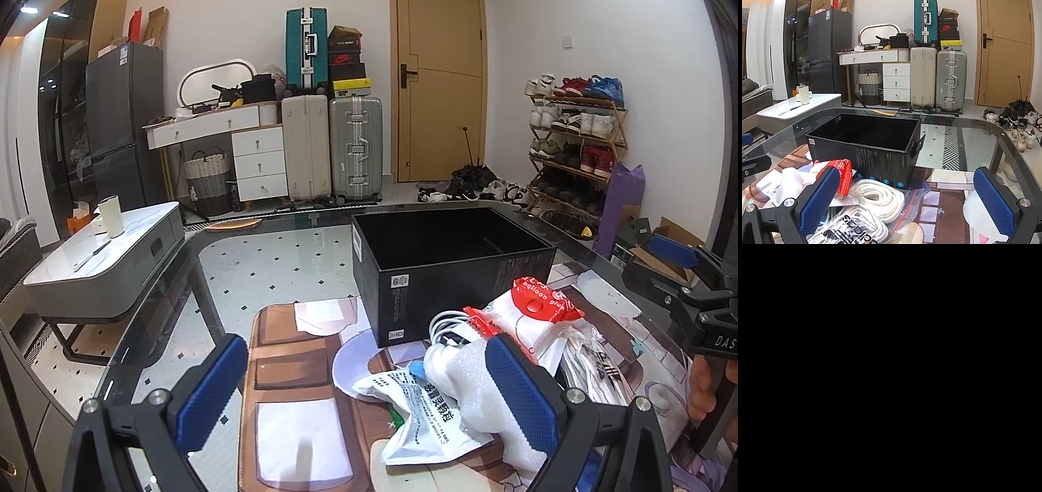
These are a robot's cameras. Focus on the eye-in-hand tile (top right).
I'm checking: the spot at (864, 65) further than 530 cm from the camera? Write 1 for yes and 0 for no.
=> 0
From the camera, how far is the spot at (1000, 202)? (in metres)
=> ~0.061 m
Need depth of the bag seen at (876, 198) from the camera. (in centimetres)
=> ~20.5 cm
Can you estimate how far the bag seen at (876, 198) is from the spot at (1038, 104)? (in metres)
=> ~2.429 m
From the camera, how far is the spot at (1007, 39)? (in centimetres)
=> ~161.9 cm
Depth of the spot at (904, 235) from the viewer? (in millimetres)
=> ~157 mm
